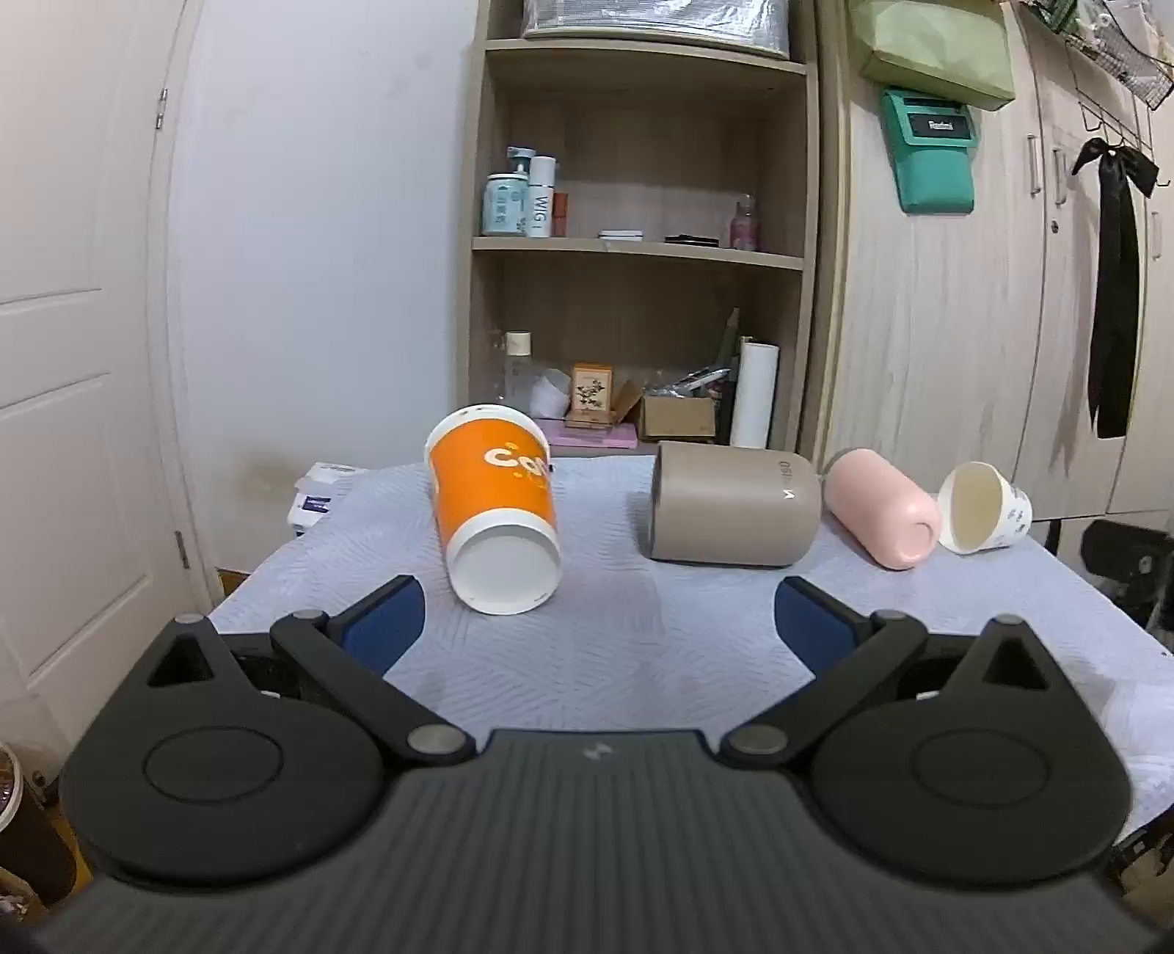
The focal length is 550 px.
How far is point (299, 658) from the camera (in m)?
0.074
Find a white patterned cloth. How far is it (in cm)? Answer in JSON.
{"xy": [637, 641], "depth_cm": 26.9}
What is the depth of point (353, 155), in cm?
98.3
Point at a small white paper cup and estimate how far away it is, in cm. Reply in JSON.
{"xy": [984, 511], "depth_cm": 35.0}
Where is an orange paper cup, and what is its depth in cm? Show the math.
Position in the image: (486, 455)
Opposite edges: (436, 519), (552, 500)
Apparent size = sqrt((552 - 436)^2 + (519 - 500)^2) = 118 px
Actual size ≈ 6.6 cm
Distance from the camera = focal length * actual size / apparent size = 550 * 6.6 / 118 = 30.8 cm
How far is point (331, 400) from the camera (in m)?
1.148
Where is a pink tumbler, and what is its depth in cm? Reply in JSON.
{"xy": [886, 511], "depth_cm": 33.7}
